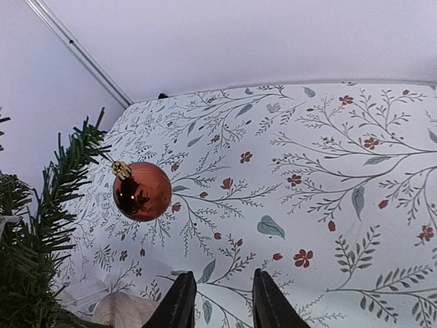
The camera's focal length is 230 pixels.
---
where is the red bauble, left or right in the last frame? left
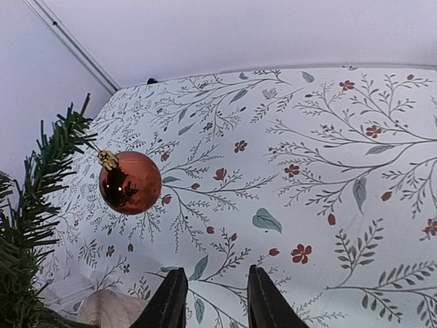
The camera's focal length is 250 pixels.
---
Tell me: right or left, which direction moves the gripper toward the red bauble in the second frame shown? left
